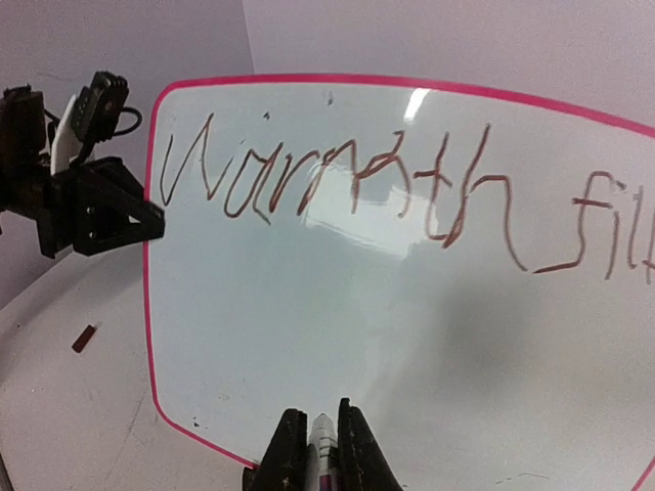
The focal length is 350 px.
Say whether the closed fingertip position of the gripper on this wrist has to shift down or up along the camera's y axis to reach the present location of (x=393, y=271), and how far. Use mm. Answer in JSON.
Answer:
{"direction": "up", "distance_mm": 37}

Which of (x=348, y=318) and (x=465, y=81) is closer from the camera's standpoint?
(x=348, y=318)

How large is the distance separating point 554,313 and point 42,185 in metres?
0.353

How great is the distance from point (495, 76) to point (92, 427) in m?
0.659

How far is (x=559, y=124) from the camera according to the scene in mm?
147

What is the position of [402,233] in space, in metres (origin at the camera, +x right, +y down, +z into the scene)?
(0.045, -0.007, 0.187)

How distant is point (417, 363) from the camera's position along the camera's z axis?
0.194 meters

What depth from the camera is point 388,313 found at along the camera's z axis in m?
0.196

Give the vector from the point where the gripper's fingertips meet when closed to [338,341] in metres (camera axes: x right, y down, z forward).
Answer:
(0.009, 0.007, 0.116)

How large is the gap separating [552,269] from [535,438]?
111mm

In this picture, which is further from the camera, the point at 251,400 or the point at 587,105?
the point at 587,105

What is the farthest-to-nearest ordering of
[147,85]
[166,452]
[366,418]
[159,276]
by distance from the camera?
[147,85] → [166,452] → [159,276] → [366,418]

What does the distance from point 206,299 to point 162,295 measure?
0.046 metres

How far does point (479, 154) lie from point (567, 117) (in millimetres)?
55

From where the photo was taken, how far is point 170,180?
240 millimetres

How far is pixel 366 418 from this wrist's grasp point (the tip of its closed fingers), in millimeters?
135

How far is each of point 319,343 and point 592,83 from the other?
1.428 feet

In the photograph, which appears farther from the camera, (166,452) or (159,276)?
(166,452)

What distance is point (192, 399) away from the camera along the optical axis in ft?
0.871

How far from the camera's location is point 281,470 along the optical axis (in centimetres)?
6.3

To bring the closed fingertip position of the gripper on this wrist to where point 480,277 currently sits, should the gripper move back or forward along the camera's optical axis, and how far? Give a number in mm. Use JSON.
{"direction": "forward", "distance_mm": 81}

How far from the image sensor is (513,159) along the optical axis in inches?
6.28

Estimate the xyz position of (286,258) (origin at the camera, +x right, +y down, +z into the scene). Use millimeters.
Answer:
(-21, 7, 214)

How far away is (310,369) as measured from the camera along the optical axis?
220 millimetres

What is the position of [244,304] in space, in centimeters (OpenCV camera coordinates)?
(-5.1, 3.9, 23.0)

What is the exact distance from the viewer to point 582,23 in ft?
0.904

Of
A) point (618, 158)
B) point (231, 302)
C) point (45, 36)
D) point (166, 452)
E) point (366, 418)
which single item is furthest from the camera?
point (45, 36)
